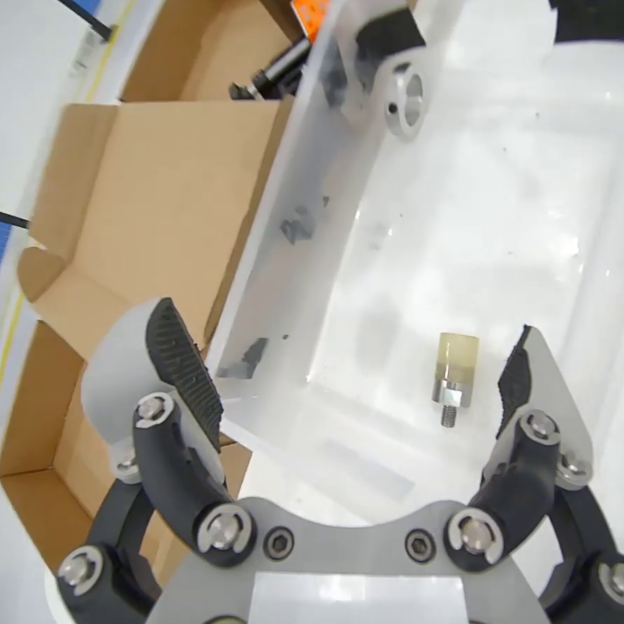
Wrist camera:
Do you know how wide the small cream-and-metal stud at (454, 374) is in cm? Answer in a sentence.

The true width of the small cream-and-metal stud at (454, 374) is 2.4 cm.

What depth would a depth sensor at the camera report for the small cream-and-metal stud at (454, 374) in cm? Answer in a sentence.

From where the picture was taken, the small cream-and-metal stud at (454, 374) is about 21.3 cm away.

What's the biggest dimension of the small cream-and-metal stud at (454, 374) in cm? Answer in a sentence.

The longest measurement of the small cream-and-metal stud at (454, 374) is around 6.1 cm.

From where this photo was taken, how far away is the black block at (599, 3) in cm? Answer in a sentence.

In this image, the depth of the black block at (599, 3) is roughly 16.1 cm.

